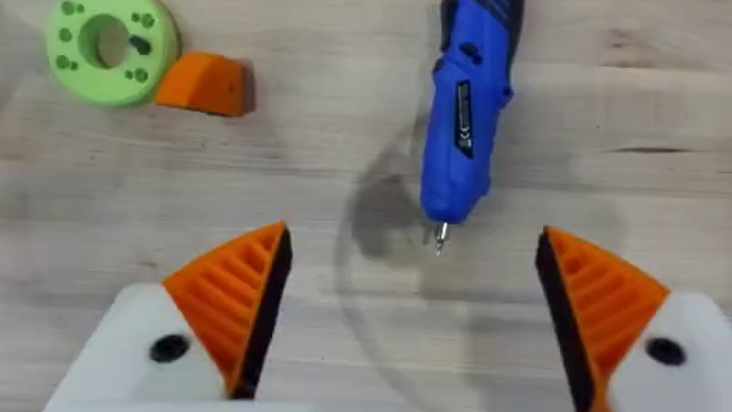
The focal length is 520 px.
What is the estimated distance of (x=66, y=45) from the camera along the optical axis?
15.07 inches

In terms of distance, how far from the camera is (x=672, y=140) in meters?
0.361

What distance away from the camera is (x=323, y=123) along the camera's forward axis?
0.389 meters

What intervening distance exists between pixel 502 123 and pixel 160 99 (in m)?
0.229

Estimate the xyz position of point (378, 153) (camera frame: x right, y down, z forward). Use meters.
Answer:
(0.010, -0.040, 0.386)

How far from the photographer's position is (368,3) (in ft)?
1.235

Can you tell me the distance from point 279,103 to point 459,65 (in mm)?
137

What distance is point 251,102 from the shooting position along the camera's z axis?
39.3cm

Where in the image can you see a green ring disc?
[112,61]

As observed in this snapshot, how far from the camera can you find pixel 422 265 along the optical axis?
15.40 inches

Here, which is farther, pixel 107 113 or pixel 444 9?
pixel 107 113

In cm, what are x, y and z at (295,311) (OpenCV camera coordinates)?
(-5.4, 8.2, 40.6)

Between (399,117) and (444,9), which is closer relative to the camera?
(444,9)

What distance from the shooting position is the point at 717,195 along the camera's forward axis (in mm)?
361

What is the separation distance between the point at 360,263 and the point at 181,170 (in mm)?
154

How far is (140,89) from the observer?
0.379 meters

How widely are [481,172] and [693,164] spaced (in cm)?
16.3

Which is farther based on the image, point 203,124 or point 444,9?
point 203,124
